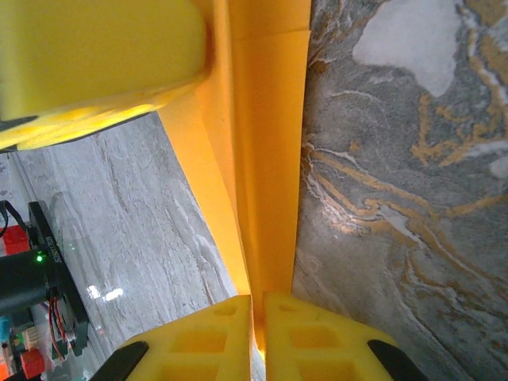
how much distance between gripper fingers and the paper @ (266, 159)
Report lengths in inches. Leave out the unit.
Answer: 2
